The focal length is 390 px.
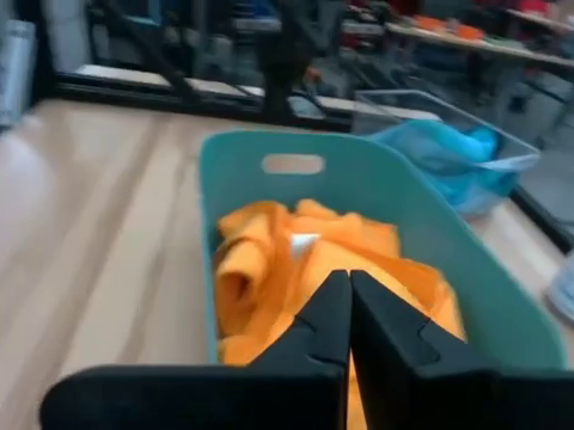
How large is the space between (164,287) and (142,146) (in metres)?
0.27

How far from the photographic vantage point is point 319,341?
0.211ft

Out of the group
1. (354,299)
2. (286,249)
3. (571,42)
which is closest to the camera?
(354,299)

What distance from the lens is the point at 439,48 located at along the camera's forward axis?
3.33 metres

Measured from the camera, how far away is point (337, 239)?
31.1 cm

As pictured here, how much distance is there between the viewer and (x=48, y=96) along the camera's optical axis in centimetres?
61.5

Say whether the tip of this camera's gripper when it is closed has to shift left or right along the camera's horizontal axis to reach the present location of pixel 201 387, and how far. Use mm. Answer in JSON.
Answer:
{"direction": "left", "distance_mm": 26}

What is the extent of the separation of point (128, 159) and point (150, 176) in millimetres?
51

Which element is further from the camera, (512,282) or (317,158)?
(317,158)

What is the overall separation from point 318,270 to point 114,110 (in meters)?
0.51

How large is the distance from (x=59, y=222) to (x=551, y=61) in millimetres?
3492

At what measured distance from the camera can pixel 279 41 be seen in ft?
1.46

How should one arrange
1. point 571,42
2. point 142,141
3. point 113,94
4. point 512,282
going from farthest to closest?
point 571,42 > point 113,94 > point 142,141 > point 512,282

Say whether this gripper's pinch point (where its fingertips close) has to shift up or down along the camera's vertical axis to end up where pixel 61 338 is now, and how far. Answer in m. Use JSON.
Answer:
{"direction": "down", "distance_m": 0.071}

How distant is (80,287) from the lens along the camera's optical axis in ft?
1.09

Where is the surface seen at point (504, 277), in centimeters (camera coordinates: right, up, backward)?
(13.8, -4.0, -23.6)

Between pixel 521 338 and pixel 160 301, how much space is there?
10.57 inches

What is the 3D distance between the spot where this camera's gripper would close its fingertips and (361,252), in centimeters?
19.2

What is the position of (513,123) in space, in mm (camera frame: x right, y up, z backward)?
(2129, 860, -3484)

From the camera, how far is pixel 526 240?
48.9 centimetres

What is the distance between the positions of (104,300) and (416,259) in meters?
0.26

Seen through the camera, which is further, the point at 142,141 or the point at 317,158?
the point at 142,141

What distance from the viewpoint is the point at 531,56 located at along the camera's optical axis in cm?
275.8

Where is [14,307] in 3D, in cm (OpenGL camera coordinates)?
(-20.7, -7.1, -30.7)

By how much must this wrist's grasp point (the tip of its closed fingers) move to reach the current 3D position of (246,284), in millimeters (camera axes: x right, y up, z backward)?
(-48, -33, -185)

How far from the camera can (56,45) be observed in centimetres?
59.4

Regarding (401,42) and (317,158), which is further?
(401,42)
